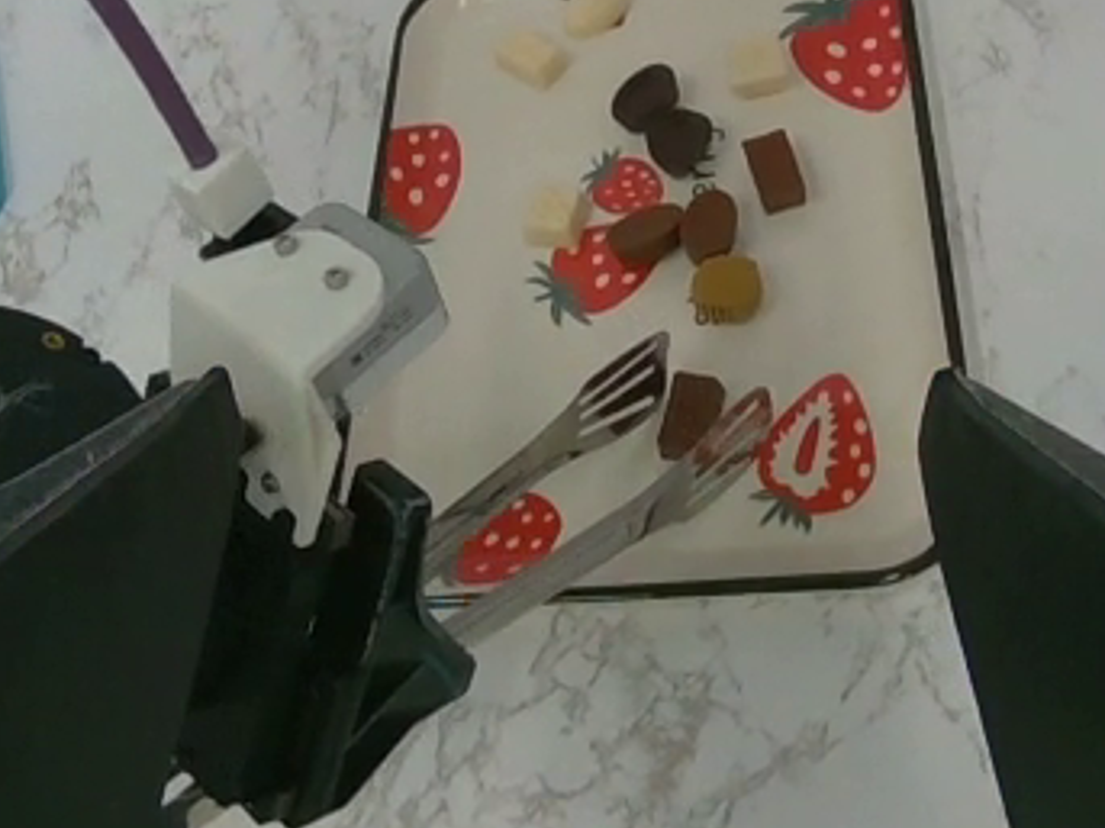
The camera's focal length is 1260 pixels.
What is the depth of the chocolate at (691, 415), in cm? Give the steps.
True size ≈ 3.4 cm
Edge pixels: (681, 456), (703, 375)
Size in the image = √((703 - 681)² + (456 - 375)²) = 84 px
Depth = focal length · true size / size in the image = 1260 · 3.4 / 84 = 51.0 cm
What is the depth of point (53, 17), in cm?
78.4
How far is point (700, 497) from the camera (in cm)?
50.1
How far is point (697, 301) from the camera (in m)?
0.539
